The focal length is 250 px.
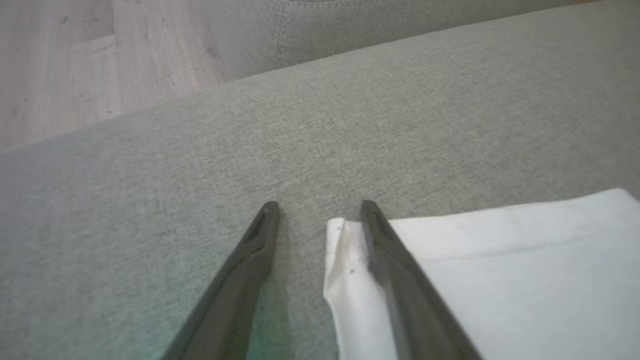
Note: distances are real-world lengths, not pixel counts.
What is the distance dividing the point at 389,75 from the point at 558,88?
0.339 ft

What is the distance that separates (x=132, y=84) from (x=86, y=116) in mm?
128

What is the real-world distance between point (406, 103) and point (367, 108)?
0.072ft

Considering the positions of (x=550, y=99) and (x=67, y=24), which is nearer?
(x=550, y=99)

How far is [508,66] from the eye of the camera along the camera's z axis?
146 millimetres

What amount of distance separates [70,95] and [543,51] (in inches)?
34.19

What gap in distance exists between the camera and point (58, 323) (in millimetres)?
79

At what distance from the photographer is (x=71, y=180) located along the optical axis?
105 mm

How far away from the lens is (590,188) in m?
0.11

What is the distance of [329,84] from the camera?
0.439 ft

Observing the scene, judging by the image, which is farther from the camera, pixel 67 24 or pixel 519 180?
pixel 67 24

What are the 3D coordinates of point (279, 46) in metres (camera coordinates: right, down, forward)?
(-0.042, -0.153, 0.255)

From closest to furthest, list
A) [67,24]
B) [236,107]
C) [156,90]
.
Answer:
1. [236,107]
2. [156,90]
3. [67,24]

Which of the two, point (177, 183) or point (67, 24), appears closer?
point (177, 183)

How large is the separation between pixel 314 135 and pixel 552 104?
13.7cm

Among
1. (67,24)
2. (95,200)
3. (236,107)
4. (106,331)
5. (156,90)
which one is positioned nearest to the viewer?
(106,331)

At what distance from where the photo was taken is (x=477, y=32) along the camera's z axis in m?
0.17

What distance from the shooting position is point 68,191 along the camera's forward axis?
0.335 ft

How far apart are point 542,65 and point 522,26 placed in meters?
0.05

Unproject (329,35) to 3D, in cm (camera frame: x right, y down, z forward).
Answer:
(1.0, -16.0, 24.7)

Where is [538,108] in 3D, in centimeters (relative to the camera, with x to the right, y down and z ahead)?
(12.1, -4.5, 13.0)

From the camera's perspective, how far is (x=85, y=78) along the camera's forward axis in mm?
583

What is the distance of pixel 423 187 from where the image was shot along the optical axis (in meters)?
0.10
